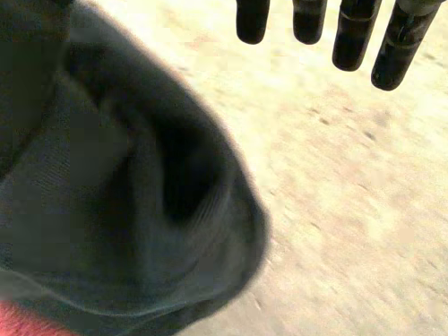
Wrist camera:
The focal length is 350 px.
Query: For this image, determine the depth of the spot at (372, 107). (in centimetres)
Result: Approximately 53.7 centimetres.
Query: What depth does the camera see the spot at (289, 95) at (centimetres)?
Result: Estimated at 56.7 centimetres.
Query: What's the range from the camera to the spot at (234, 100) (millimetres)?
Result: Looks like 591 millimetres.
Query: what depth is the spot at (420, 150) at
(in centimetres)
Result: Estimated at 52.6 centimetres.
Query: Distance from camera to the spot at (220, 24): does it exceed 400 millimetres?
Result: yes
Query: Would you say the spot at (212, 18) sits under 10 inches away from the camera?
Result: no
